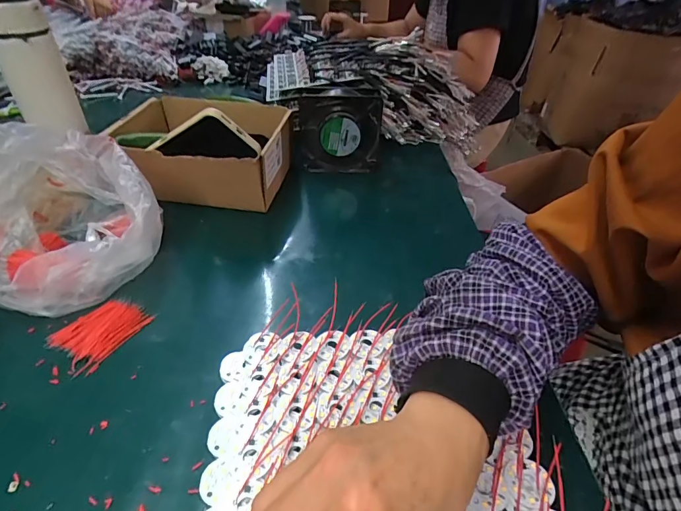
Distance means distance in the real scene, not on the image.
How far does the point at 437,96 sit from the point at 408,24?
74.2 cm

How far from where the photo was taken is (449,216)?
0.628 meters

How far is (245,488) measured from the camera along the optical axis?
261 mm

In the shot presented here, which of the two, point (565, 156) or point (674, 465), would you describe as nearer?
point (674, 465)

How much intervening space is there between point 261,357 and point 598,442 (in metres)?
0.296

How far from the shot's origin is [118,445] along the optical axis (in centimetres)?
29.5

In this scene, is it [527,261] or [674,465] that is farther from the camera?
[527,261]

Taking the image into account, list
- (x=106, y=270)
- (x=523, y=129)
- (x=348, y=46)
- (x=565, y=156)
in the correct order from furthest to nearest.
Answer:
1. (x=523, y=129)
2. (x=565, y=156)
3. (x=348, y=46)
4. (x=106, y=270)

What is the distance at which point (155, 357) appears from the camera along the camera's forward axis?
14.07 inches

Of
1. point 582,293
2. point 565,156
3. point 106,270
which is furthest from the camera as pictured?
point 565,156

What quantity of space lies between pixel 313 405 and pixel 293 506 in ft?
0.364

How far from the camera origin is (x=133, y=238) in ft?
1.261

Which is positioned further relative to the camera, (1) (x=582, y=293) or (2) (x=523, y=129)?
(2) (x=523, y=129)

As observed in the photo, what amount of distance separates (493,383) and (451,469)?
0.220ft

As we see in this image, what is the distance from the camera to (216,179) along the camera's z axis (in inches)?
19.93

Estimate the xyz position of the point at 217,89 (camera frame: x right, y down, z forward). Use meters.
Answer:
(-0.309, -0.417, 1.001)

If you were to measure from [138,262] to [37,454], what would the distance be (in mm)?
182

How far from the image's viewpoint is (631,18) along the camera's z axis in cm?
175.1

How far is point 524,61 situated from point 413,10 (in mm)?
411

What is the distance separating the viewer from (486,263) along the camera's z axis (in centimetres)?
33.0

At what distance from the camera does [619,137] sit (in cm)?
28.1

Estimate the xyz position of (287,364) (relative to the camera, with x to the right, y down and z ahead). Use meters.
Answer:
(-0.045, 0.092, 0.337)

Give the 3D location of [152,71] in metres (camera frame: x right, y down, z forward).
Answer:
(-0.450, -0.440, 0.954)
